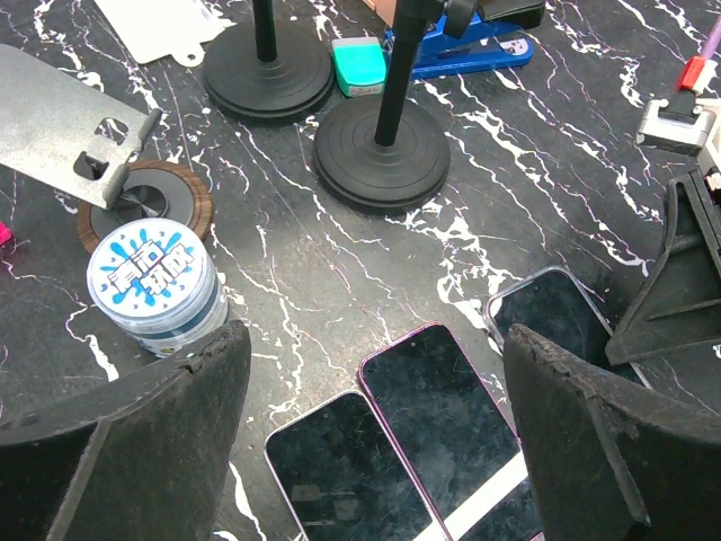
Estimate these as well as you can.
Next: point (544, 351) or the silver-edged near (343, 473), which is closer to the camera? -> point (544, 351)
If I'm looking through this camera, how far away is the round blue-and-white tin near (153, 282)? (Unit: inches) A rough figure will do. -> 11
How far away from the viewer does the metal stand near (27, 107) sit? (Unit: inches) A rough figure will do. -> 11
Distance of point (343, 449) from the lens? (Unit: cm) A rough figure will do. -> 30
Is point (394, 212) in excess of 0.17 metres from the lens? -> yes
